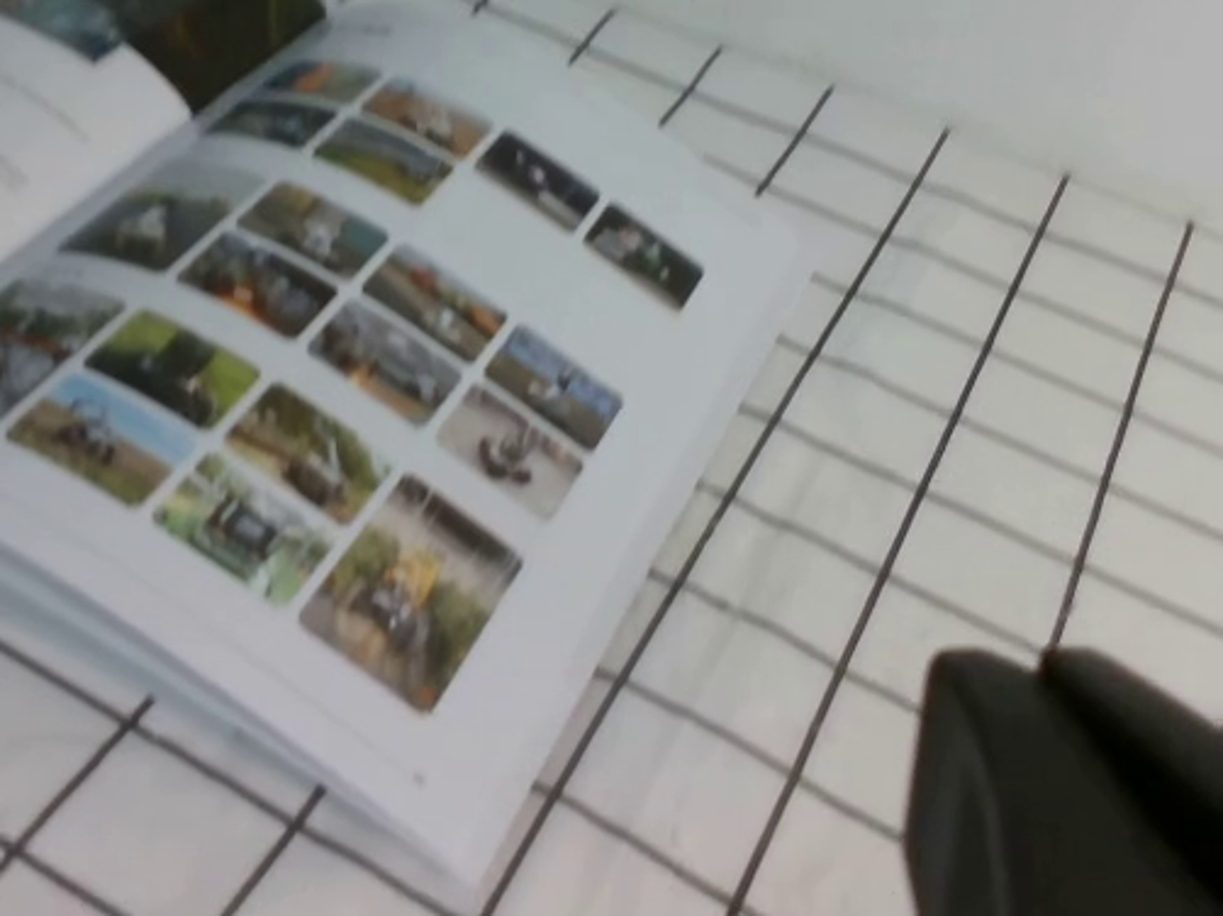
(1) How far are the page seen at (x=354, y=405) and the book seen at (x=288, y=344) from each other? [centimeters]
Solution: 2.6 centimeters
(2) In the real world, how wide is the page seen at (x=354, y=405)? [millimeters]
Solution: 198 millimeters
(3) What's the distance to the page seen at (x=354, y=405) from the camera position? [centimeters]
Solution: 40.7 centimeters
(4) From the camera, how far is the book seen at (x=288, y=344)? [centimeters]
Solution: 41.3 centimeters
